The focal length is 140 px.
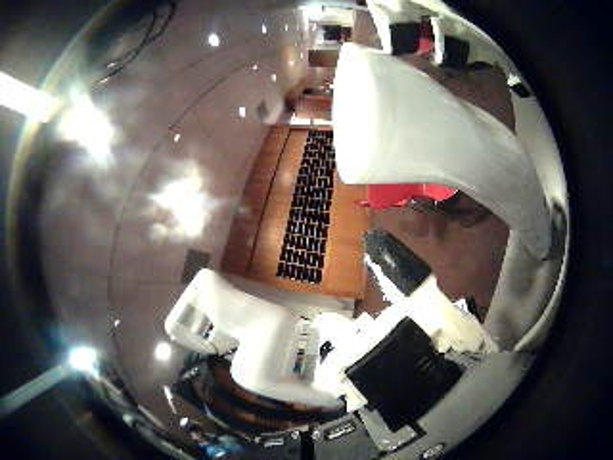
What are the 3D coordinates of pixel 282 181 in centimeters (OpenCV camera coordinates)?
(-53.4, -102.6, 322.7)

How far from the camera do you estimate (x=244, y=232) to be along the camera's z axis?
2983mm

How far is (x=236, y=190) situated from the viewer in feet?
9.882

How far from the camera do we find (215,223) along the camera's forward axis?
2572mm

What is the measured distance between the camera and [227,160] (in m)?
2.501

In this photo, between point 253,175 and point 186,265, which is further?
point 253,175

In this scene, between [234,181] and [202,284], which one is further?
[234,181]

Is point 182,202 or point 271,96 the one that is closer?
point 182,202

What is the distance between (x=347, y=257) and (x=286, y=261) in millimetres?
1222

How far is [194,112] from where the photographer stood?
1.441m

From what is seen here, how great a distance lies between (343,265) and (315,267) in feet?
1.855

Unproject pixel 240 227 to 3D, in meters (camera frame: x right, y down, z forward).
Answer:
(-1.419, 0.016, 3.015)

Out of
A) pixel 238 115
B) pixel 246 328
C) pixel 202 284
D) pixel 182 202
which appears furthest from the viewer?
pixel 238 115

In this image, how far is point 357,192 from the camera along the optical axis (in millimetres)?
3094

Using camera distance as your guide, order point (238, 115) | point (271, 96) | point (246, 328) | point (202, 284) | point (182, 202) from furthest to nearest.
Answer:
point (271, 96) > point (238, 115) > point (182, 202) > point (202, 284) > point (246, 328)

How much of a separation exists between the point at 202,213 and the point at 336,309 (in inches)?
118.84

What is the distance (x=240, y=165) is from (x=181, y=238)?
194.6 cm

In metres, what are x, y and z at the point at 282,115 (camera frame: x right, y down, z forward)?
(-0.764, -3.581, 4.026)

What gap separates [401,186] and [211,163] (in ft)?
9.014

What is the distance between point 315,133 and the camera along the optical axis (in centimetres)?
357.7

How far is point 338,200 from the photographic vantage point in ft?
10.192

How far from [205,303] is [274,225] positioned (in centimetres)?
282.6

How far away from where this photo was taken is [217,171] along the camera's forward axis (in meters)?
2.346
